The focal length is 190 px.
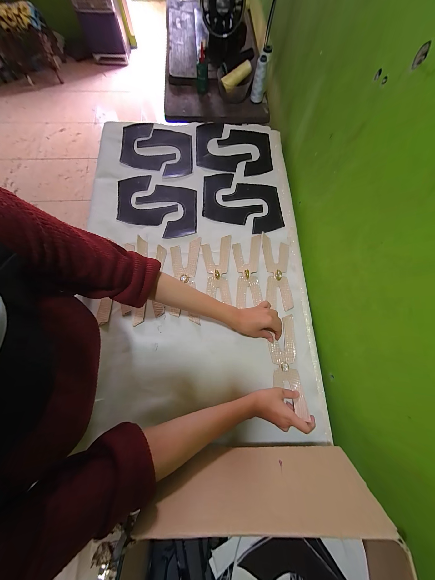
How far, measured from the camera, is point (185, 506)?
26.8 centimetres

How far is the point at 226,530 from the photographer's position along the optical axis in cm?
24.2

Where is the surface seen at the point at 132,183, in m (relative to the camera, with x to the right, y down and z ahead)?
(-0.267, -0.335, 0.596)

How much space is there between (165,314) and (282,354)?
30.9cm

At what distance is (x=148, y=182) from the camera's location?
1.969 ft

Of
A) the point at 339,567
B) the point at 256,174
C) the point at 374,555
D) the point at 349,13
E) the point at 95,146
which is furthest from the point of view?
the point at 95,146

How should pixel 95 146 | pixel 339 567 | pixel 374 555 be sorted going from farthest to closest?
pixel 95 146
pixel 339 567
pixel 374 555

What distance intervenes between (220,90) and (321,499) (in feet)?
3.783

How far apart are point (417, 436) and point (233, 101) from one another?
3.475 ft

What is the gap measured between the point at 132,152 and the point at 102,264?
56.1 cm

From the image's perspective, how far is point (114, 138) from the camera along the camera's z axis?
0.632 metres

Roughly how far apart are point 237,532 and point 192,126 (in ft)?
3.247

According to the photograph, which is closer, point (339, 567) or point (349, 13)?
point (339, 567)

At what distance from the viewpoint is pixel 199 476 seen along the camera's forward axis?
1.013 ft

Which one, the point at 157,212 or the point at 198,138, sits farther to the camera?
the point at 198,138

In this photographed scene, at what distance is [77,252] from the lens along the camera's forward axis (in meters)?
0.243

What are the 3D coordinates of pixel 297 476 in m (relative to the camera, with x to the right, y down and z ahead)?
(0.130, 0.304, 0.308)

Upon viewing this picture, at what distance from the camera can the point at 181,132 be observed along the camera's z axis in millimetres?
665

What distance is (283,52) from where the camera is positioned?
69.7 cm

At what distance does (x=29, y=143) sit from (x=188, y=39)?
4.927ft

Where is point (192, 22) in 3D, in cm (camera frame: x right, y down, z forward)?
(-11.1, -116.6, 82.4)

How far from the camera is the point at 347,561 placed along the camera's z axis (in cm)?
29.9
